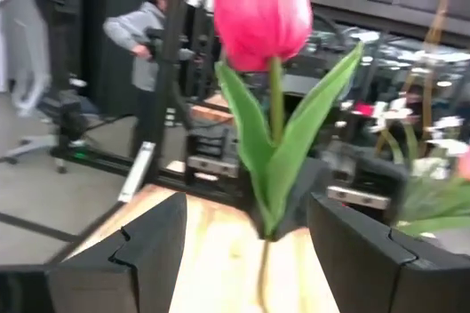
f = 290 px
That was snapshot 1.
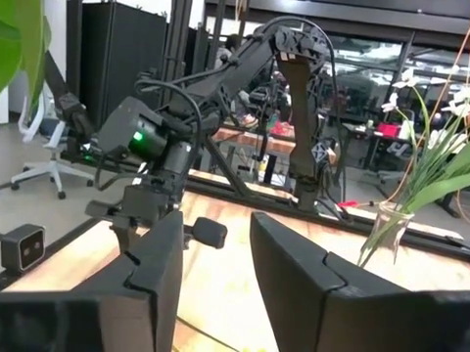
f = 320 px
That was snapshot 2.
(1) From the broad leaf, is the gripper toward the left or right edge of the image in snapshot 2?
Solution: Left
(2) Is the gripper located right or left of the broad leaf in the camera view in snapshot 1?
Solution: Left
